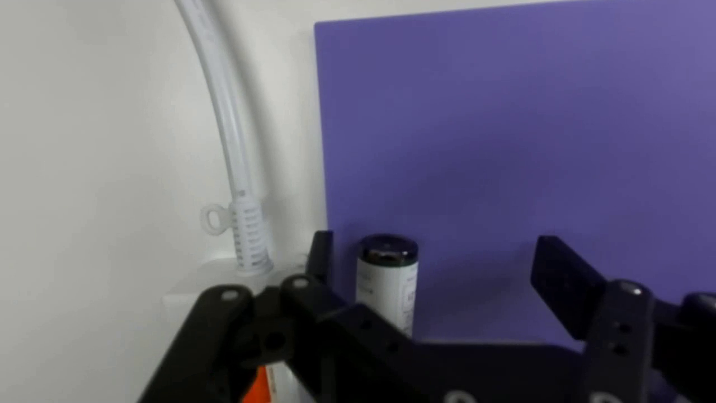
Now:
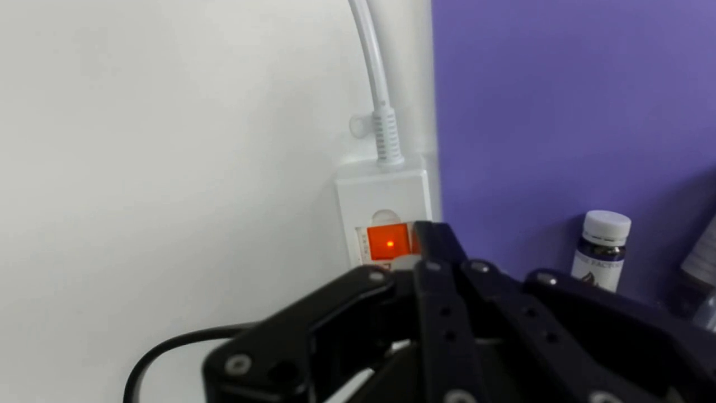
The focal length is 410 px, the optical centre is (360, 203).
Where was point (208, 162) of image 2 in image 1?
[43, 243]
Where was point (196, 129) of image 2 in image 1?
[29, 201]
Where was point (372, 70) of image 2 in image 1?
[228, 151]
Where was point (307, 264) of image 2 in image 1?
hidden
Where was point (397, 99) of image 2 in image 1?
[277, 186]
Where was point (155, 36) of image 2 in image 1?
out of view
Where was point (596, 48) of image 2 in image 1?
[530, 143]
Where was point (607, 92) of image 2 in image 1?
[546, 198]
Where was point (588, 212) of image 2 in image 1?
hidden
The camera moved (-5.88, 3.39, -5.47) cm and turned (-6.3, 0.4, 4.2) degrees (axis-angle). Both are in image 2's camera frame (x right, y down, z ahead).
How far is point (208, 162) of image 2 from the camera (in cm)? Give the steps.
Same point in image 1: (43, 243)
Lens distortion: small
Corrected for the turn = (43, 243) rotated by (6.3, -0.4, -4.2) degrees = (43, 221)
Shift in x = 43 − 208 = -165 px
Pixels from centre = 43 − 360 = -317 px
Depth = (focal length × move right − pixels from centre × move ahead) / shift = (410 × (-5.88) − (-317) × (-5.47)) / (-165) = (-2410.8 − 1733.99) / (-165) = -4144.79 / (-165) = 25.1 cm
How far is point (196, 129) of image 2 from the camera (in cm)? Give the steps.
Same point in image 1: (29, 201)
Lens distortion: small
Corrected for the turn = (29, 201) rotated by (6.3, -0.4, -4.2) degrees = (22, 180)
Shift in x = 22 − 196 = -174 px
Pixels from centre = 22 − 360 = -338 px
Depth = (focal length × move right − pixels from centre × move ahead) / shift = (410 × (-5.88) − (-338) × (-5.47)) / (-174) = (-2410.8 − 1848.86) / (-174) = -4259.66 / (-174) = 24.5 cm
